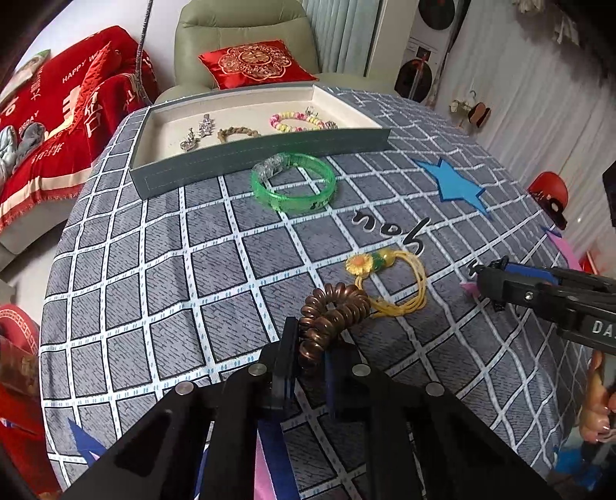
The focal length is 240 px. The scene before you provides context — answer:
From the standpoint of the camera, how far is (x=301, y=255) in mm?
166

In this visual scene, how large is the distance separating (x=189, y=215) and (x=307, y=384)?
0.506 ft

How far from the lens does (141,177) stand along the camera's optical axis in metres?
0.16

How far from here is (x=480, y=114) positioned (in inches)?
54.77

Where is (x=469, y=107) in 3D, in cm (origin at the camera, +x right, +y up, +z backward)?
(144.5, 142.8, -145.3)

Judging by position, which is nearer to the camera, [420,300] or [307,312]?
[307,312]

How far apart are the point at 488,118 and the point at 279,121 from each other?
230.8 centimetres

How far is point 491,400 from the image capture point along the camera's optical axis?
11.3 cm

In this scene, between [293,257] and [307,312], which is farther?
[293,257]

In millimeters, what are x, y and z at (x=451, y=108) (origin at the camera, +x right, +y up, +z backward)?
(1323, 1465, -1597)

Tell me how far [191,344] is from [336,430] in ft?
0.31

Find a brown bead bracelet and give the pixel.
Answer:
[335,308]

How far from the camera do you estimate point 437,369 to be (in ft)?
0.42

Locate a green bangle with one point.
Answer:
(293, 187)

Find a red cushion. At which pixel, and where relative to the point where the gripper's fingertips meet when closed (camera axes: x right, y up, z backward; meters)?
(254, 62), offset (-0.229, 0.855, -0.558)

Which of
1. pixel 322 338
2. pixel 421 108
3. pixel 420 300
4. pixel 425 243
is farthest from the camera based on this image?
pixel 421 108

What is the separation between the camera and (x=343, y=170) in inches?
9.26

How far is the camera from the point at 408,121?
374 mm

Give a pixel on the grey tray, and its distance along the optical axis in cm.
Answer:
(250, 154), 20.2 cm

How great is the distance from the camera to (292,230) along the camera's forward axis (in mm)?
177

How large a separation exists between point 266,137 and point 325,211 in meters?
0.09

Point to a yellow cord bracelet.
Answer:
(400, 285)

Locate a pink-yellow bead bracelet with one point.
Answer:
(297, 121)
